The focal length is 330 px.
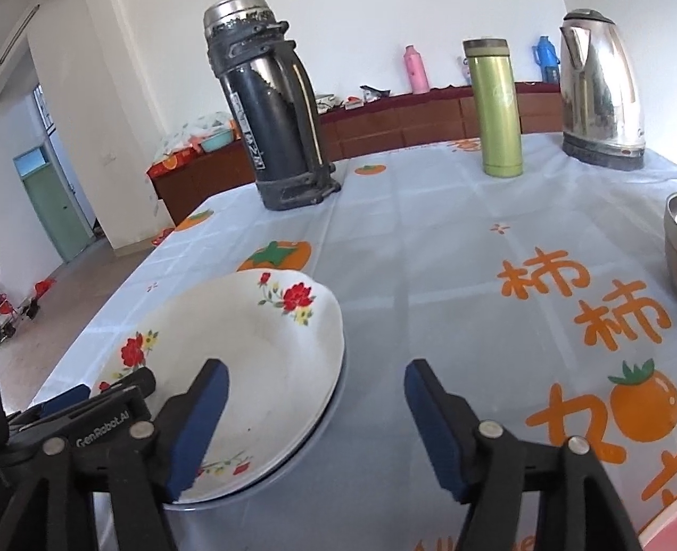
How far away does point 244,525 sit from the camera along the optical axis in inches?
4.81

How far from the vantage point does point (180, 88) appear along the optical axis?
2.268m

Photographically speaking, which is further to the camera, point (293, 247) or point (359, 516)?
point (293, 247)

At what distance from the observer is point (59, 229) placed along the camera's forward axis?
4.103m

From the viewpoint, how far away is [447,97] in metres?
1.762

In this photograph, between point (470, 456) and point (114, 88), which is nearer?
point (470, 456)

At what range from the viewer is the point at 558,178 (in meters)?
0.345

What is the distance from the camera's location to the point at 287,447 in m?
0.115

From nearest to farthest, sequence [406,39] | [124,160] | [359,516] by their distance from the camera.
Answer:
[359,516]
[406,39]
[124,160]

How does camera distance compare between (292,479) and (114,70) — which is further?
(114,70)

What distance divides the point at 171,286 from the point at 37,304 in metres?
5.018

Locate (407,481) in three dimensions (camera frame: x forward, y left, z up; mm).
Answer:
(130, -34, -96)

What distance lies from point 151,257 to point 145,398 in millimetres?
359

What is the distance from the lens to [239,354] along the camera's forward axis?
0.216 meters

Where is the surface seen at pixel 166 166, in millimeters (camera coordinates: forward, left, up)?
(2230, 1351, 877)

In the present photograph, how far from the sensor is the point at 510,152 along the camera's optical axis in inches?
14.36

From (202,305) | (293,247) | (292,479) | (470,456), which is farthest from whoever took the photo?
(293,247)

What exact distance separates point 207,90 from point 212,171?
78.2cm

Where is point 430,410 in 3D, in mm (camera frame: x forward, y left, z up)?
(89, -28, -40)

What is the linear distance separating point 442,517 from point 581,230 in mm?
273

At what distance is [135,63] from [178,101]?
641mm

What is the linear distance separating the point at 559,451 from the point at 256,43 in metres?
0.475

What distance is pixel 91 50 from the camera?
195.8 cm
